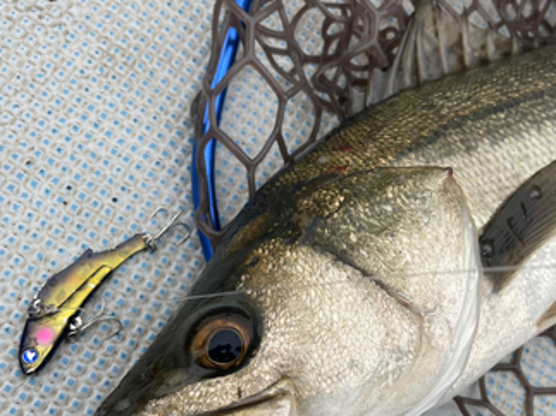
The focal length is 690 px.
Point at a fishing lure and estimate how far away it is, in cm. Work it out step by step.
Pixel: (74, 294)
Opposite edges: (19, 353), (166, 210)
Span in pixels = sqrt((166 - 19)**2 + (353 - 210)**2) = 205 px
Physical span ~ 8.5 cm
Depth = focal length * physical span / span in pixels = 690 * 8.5 / 205 = 28.6 cm
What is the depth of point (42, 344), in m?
0.282
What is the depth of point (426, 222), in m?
0.227
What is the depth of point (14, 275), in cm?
29.6
